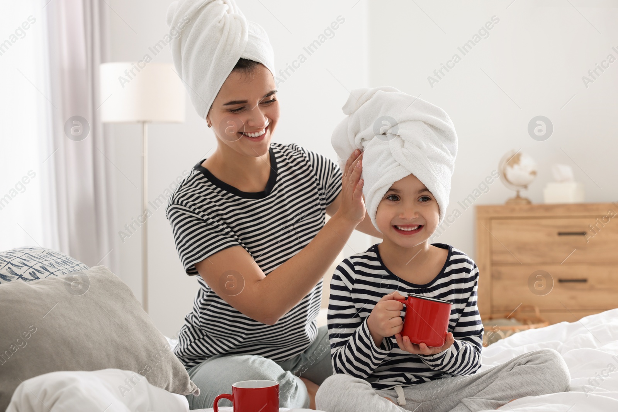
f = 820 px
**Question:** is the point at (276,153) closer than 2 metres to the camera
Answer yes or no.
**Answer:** no

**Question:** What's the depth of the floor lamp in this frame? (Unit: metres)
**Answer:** 3.57 metres

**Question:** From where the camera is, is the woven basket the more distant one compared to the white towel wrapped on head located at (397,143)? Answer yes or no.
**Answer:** yes

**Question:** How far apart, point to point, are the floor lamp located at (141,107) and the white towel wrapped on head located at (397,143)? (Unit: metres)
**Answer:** 1.81 metres

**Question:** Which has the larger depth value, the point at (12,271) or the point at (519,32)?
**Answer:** the point at (519,32)

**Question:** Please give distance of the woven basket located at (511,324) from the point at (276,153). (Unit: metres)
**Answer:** 1.94 metres

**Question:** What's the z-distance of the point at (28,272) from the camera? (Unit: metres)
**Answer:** 2.06 metres

